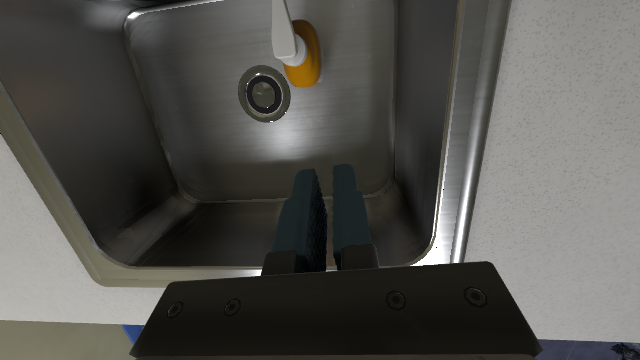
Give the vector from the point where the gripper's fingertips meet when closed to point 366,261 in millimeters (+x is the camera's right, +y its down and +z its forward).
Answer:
(9, 18, -60)

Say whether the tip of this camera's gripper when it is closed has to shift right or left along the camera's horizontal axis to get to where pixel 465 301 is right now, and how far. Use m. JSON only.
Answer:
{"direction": "right", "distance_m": 0.028}

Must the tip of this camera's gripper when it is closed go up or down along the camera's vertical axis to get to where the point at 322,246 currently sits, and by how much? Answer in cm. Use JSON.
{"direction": "down", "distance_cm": 2.4}

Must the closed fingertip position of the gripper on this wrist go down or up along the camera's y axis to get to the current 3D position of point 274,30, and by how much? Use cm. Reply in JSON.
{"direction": "up", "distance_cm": 14.3}

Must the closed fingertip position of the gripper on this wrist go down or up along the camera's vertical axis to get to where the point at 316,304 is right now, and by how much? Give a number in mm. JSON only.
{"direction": "down", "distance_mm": 25}

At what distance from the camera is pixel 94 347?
4.680 feet

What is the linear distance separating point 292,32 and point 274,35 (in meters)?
0.017

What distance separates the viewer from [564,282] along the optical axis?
27.8cm

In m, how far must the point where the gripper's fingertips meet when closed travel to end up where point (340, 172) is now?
0.023

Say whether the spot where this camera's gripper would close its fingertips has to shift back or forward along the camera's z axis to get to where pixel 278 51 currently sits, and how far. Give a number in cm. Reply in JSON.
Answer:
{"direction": "forward", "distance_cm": 8.4}

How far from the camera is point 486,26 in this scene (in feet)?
0.612

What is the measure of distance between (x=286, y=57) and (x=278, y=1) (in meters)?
0.043

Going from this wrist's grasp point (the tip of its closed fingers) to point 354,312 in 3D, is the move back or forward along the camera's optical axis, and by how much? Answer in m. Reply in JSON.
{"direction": "back", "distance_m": 0.075}

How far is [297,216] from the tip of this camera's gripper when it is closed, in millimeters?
41

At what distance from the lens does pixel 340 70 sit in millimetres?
365

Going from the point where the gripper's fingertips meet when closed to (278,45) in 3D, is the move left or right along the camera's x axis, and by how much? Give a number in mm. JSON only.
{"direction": "left", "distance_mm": 44}

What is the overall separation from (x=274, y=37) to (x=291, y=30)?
0.017 m

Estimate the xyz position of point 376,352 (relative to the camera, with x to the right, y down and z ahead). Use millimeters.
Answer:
(12, 37, 49)

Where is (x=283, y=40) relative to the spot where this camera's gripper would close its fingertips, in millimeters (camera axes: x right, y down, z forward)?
(-39, -135, 81)

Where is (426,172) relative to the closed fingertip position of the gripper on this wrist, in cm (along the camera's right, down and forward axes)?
(12.1, -1.6, 14.3)
